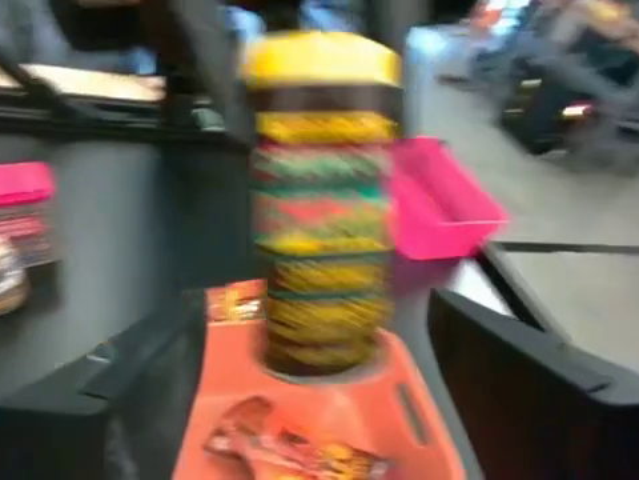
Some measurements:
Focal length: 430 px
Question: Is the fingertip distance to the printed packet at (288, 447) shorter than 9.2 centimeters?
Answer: No

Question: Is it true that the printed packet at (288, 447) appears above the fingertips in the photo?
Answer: No

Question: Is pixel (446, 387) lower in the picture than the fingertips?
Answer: Yes

